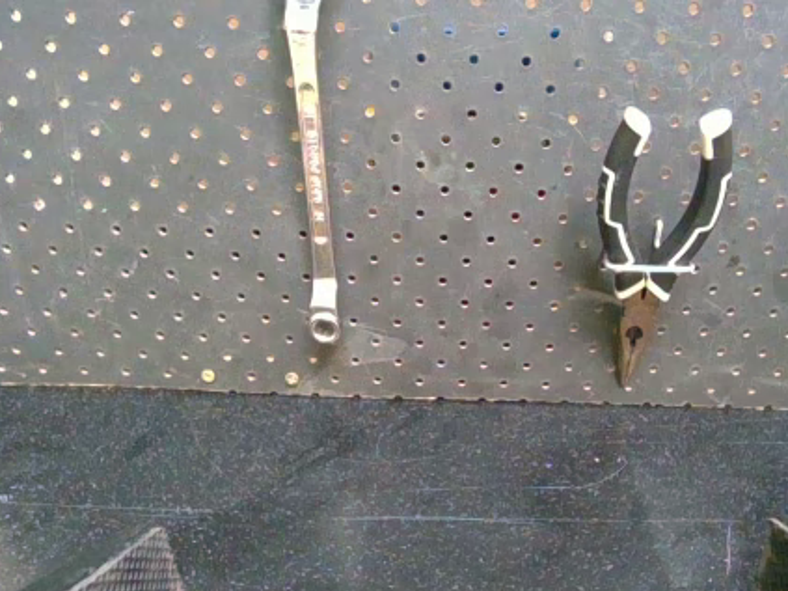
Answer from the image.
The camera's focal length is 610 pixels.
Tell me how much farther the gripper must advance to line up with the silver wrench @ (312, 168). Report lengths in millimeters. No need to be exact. The silver wrench @ (312, 168): 241 millimetres.
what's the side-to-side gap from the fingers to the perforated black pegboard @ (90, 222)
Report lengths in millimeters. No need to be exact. Maybe 216 millimetres to the left.
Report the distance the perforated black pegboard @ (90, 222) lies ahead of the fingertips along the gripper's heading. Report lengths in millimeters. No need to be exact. About 242 millimetres.
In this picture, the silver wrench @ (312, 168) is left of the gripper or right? left
